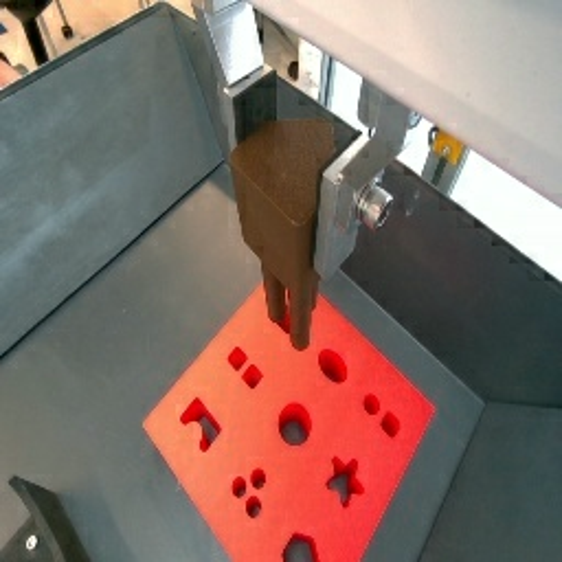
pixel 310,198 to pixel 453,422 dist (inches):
15.8
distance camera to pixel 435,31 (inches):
2.6
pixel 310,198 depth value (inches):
4.7
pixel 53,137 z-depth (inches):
18.7
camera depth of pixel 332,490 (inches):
13.6
